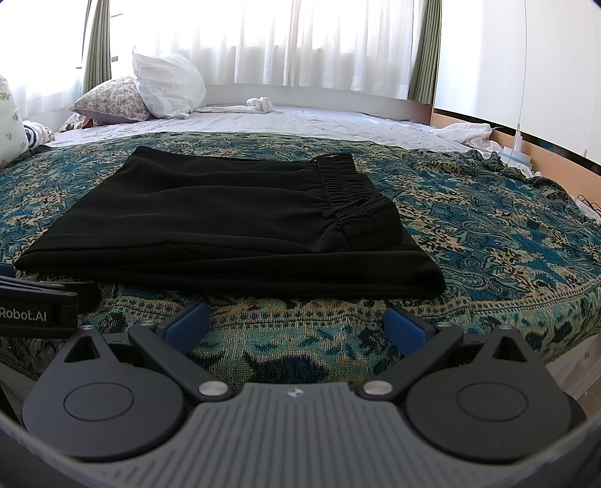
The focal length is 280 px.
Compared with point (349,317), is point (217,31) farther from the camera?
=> yes
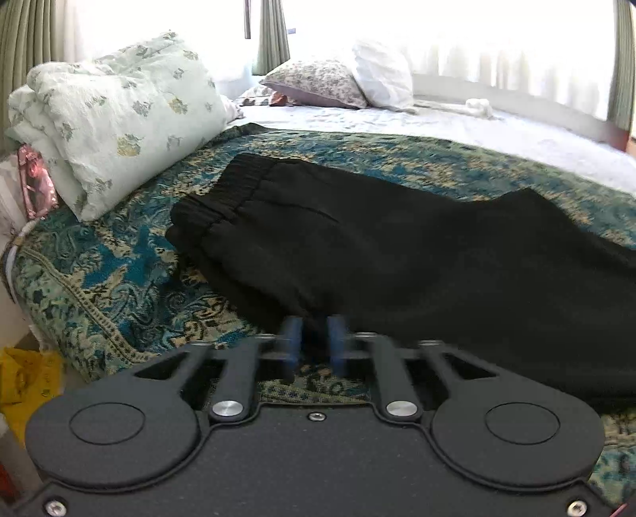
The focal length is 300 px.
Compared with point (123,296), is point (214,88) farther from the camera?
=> yes
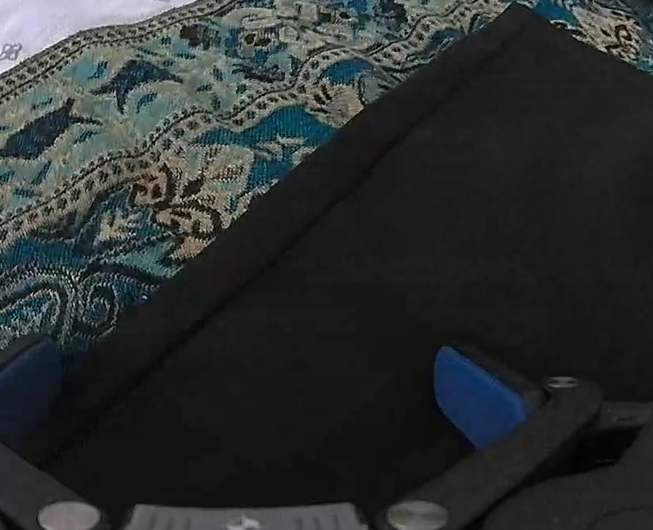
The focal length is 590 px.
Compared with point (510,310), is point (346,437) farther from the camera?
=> no
